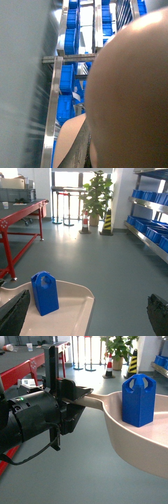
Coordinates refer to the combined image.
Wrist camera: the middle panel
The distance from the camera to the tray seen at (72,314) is 31.2 cm.
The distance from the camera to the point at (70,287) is 35.5 cm.
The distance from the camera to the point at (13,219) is 157.5 cm.
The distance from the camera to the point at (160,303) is 8.6 cm.
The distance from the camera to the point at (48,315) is 30.5 cm.
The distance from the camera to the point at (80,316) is 30.2 cm.
